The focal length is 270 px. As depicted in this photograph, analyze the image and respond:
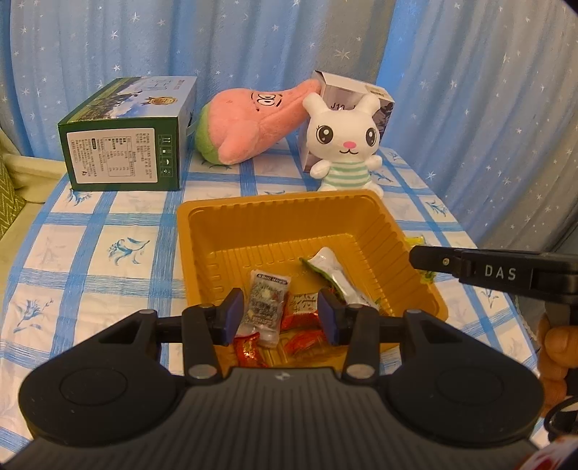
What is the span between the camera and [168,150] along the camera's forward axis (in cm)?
35.4

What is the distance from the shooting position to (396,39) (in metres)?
0.516

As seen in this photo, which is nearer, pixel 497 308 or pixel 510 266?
pixel 510 266

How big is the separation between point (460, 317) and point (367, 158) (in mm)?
295

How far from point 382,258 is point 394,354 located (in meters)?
0.132

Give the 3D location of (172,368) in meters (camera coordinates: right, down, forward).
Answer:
(-0.109, 0.139, 0.227)

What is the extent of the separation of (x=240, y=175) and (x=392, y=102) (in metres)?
0.307

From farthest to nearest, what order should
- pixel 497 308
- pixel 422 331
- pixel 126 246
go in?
1. pixel 497 308
2. pixel 126 246
3. pixel 422 331

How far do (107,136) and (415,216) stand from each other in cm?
55.3

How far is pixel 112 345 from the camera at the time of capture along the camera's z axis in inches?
2.44

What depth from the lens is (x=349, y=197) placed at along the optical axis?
0.361 meters

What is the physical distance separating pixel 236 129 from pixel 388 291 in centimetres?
33.2

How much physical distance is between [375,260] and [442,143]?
550mm

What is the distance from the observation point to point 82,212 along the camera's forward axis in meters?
0.332

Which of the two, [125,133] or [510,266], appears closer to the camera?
[510,266]

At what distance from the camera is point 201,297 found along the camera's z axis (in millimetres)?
230

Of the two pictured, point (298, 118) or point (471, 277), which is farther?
point (298, 118)

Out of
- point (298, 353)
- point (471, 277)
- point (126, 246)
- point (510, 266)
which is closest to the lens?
point (510, 266)

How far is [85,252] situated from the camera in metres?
0.288

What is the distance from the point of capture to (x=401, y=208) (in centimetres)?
49.3

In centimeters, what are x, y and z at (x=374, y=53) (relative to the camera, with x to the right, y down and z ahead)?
(22.0, -41.7, 51.4)

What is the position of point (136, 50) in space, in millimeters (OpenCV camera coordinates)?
(-384, -471, 517)

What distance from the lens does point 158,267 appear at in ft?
0.994
